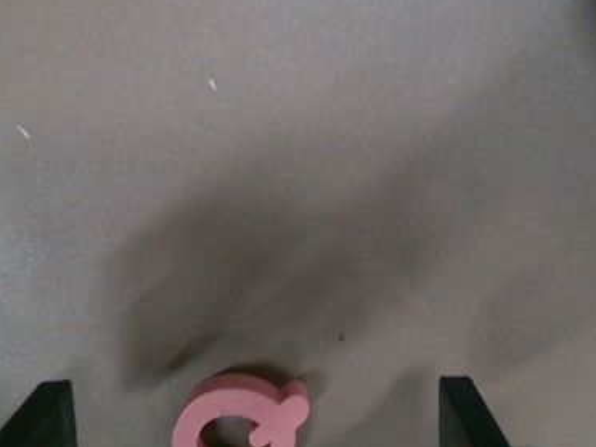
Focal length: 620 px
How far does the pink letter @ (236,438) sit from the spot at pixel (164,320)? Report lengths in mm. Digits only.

39

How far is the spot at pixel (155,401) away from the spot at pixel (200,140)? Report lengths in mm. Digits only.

72

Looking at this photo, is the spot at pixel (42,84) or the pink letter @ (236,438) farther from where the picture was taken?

pink letter @ (236,438)

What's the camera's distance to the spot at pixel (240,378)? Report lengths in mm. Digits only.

169

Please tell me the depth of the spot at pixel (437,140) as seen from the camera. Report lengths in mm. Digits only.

156

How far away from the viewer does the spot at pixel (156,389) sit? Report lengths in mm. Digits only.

172

